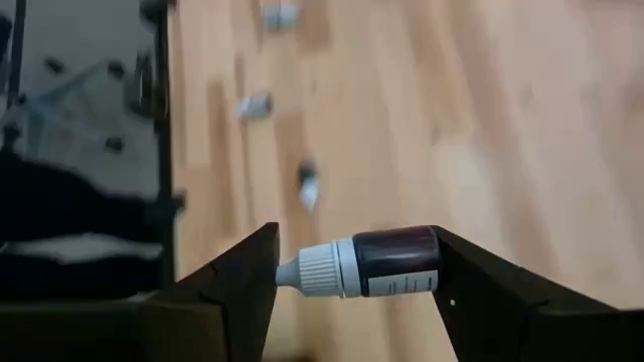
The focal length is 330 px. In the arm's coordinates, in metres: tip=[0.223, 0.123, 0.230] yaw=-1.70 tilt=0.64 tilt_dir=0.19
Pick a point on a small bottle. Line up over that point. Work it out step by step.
Small bottle: pixel (378, 262)
Going straight down, the gripper lands at: (355, 238)
Offset right in the image ≈ 0.009 m
Offset up in the image ≈ -0.008 m
Image right, in the arm's axes = (cos(yaw), sin(yaw)) = (cos(-1.70), sin(-1.70)) = (-0.129, -0.992)
Image up, in the arm's axes = (-sin(yaw), cos(yaw)) = (0.992, -0.129)
Move = offset right * image right + offset up * image up = 0.009 * (-0.129, -0.992) + (-0.008) * (0.992, -0.129) = (-0.009, -0.008) m
New position = tip + move = (0.223, 0.123) + (-0.009, -0.008) = (0.214, 0.115) m
Length of the move = sqrt((-0.009)^2 + (-0.008)^2) = 0.012 m
Lined up before the move (within 0.02 m)? 0.012 < 0.02, so yes
